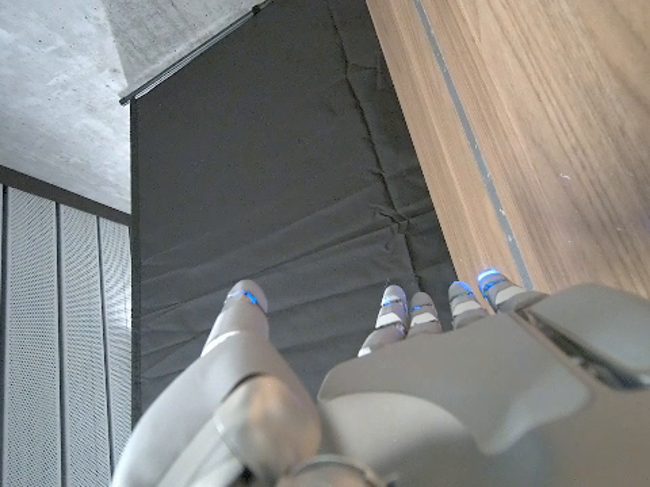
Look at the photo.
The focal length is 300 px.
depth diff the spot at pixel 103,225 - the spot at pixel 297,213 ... 945mm
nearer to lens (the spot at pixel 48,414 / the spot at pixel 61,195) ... The spot at pixel 48,414
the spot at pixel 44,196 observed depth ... 1471mm
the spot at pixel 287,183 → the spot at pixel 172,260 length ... 391mm
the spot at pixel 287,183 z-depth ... 785mm
